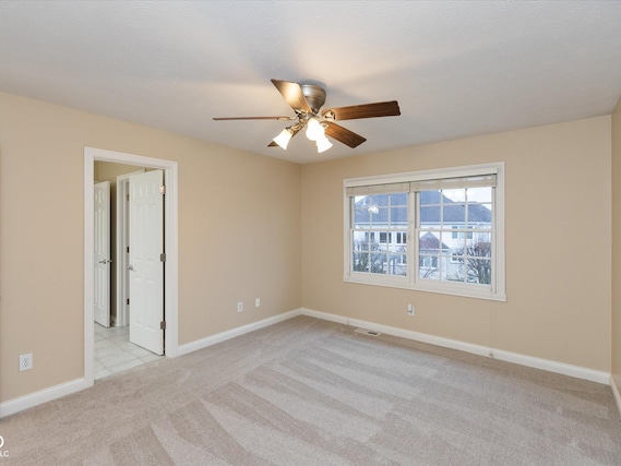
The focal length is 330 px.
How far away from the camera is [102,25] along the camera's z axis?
1.65 meters

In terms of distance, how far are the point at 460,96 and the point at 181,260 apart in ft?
10.1

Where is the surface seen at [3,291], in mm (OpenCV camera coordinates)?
(-2275, 436, 2428)

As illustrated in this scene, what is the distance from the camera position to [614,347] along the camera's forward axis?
283 centimetres

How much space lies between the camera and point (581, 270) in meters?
3.11

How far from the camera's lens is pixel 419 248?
417 cm

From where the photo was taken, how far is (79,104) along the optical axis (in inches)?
105

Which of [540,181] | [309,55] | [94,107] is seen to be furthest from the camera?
[540,181]

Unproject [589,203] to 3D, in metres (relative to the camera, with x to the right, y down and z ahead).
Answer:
(2.55, -0.27, 3.05)

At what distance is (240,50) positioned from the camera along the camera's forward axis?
188cm

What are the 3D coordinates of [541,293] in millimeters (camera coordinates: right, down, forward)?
(2288, 594, 3308)

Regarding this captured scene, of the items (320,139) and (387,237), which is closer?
(320,139)

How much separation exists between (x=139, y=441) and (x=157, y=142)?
2.63 meters

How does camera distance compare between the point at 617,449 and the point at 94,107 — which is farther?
the point at 94,107

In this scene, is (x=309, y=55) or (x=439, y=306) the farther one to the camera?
(x=439, y=306)

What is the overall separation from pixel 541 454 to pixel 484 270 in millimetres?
1982

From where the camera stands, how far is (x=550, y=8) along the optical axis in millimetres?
1548

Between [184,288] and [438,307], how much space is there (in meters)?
2.93

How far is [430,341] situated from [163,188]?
3.54 metres

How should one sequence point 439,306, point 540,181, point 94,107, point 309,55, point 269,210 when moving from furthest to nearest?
point 269,210, point 439,306, point 540,181, point 94,107, point 309,55

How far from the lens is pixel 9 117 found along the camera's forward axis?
2.45m

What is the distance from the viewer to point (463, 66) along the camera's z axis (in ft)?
6.84

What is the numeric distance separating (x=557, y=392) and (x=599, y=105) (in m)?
2.41
